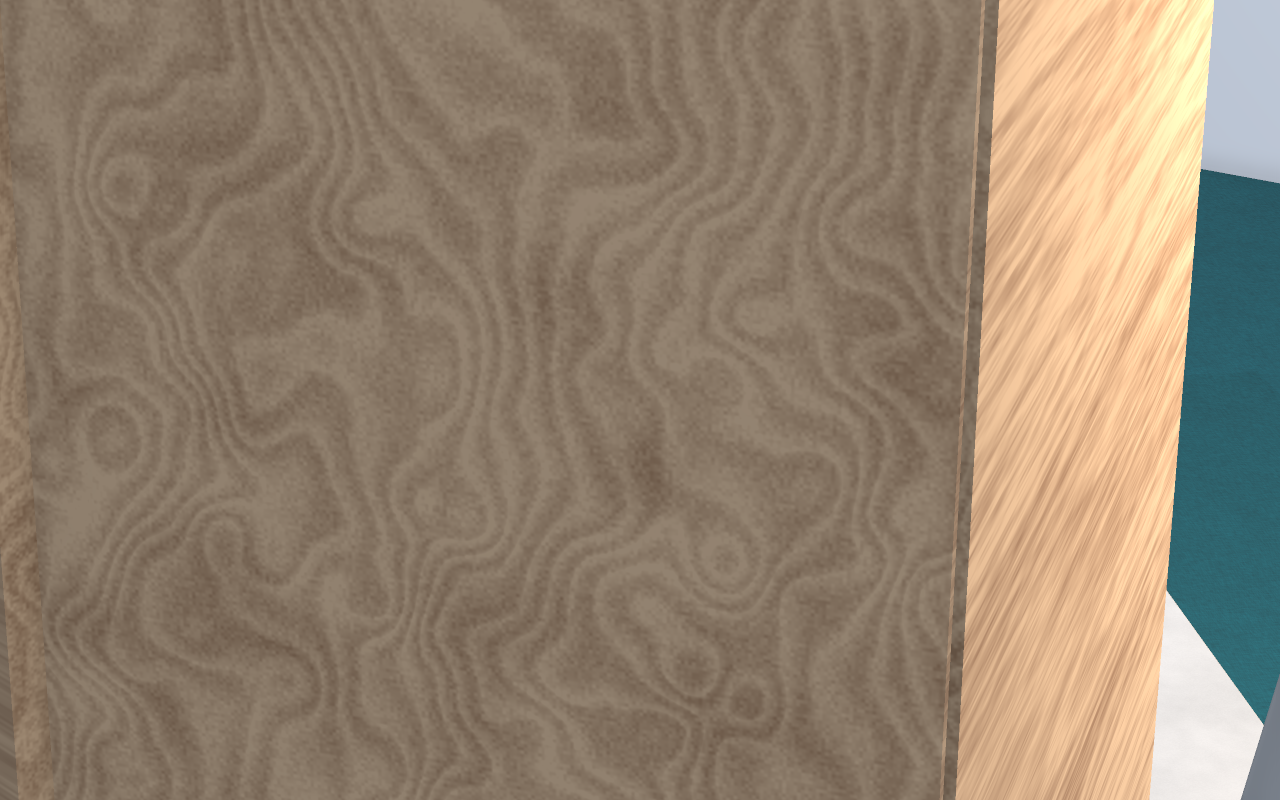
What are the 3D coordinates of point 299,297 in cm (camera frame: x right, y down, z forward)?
(-9.3, -2.8, 87.3)

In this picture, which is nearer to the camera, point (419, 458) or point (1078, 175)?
point (419, 458)

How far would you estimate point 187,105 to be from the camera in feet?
2.829

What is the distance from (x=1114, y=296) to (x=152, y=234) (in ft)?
1.099

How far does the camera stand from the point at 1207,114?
4672 mm

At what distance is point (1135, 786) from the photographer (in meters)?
1.280

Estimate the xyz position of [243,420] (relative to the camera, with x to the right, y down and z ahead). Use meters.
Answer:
(-0.111, 0.006, 0.893)

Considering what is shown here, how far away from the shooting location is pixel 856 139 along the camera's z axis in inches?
31.76

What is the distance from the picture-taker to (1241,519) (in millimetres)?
3549

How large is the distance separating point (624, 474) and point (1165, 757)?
0.764 m

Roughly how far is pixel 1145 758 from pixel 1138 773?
0.019m

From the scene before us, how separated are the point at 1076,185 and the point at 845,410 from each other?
145 mm

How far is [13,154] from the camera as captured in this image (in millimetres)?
885

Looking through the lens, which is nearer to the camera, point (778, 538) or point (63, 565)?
point (778, 538)

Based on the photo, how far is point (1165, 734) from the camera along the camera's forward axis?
1585mm

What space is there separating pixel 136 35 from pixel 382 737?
0.213 metres

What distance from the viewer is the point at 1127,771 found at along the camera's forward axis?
4.092ft

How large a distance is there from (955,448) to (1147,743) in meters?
0.505

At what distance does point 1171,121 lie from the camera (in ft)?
3.703

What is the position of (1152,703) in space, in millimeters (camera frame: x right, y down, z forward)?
(209, 124, 1301)
